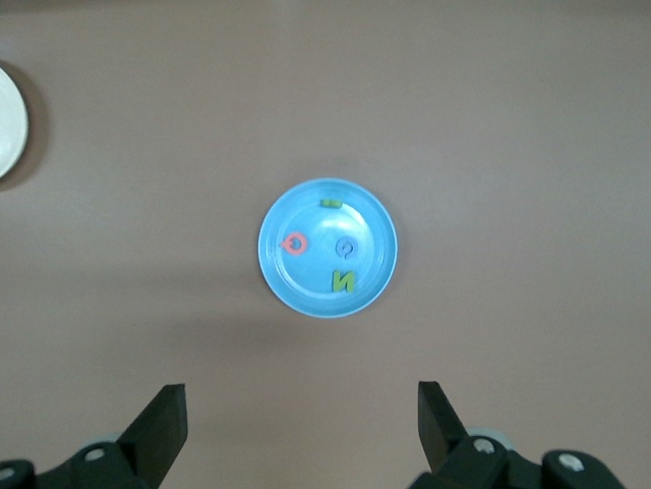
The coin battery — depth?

not in frame

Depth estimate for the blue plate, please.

57.8 cm

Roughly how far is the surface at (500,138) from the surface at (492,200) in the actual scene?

9.1 cm

